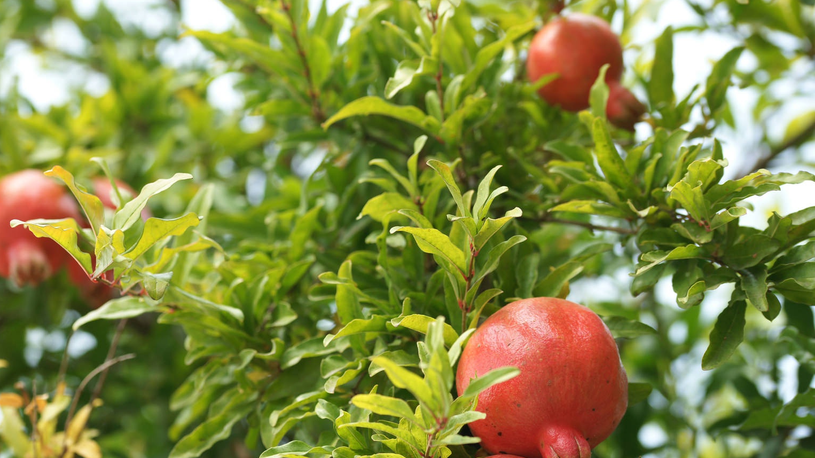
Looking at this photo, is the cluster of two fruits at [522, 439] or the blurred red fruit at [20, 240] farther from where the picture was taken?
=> My answer is the blurred red fruit.
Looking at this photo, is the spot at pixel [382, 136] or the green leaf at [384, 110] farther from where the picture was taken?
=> My answer is the spot at pixel [382, 136].
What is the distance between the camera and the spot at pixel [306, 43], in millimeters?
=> It's about 793 millimeters away.
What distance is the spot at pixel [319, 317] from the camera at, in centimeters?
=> I'd estimate 79.2 centimeters.
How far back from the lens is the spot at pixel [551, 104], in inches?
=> Roughly 32.1 inches from the viewpoint.
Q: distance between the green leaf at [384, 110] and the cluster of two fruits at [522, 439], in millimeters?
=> It's about 243 millimeters.
